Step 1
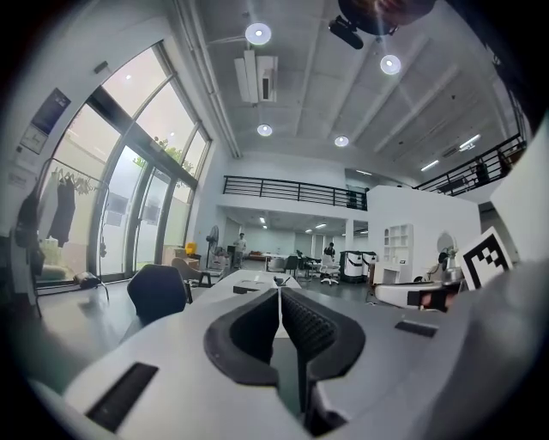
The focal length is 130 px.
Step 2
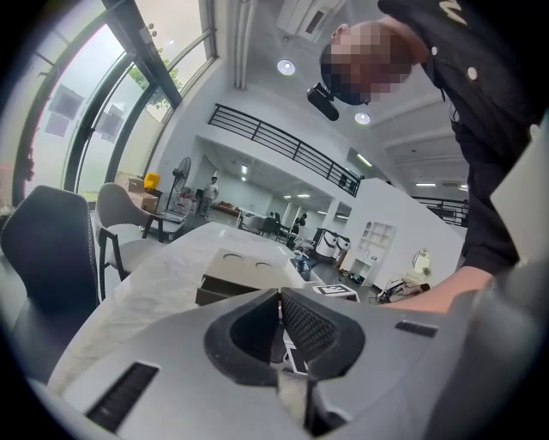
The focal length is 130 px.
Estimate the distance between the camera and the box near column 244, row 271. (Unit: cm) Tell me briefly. 37 cm or so.
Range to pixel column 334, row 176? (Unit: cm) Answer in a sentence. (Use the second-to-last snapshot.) I'd say 535 cm.
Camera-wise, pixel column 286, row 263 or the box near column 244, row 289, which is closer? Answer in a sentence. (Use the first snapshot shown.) That's the box near column 244, row 289.
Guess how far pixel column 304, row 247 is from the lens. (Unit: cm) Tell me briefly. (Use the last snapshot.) About 394 cm.
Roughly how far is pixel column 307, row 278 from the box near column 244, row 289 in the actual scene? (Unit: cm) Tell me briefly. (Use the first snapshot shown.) Around 398 cm, point to point.
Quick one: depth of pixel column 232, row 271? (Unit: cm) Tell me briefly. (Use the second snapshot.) Close to 34 cm.
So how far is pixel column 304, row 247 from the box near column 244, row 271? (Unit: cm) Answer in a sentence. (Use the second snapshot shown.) It's about 373 cm.
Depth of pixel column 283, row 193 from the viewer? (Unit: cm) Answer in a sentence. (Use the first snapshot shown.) That's 518 cm.
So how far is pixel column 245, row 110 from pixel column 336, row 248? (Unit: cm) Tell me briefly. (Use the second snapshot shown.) approx 578 cm
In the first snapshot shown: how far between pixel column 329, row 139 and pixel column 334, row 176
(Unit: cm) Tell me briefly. Best guess: 190 cm.
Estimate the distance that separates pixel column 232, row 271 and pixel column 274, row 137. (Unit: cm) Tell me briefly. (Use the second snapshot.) Around 477 cm.
